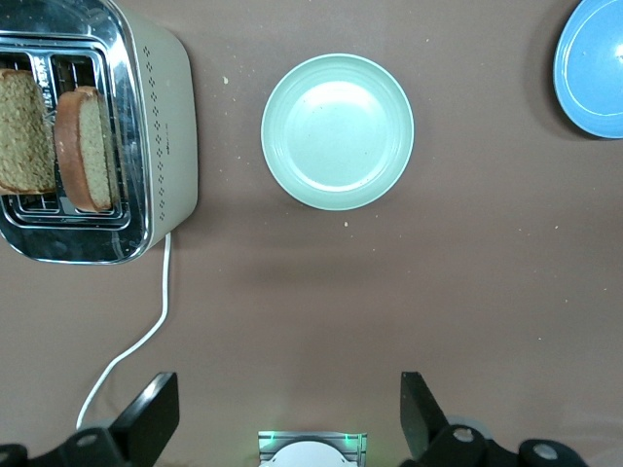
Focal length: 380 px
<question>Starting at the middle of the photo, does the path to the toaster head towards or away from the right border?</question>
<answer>away from</answer>
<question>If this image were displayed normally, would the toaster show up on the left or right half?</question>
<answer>left</answer>
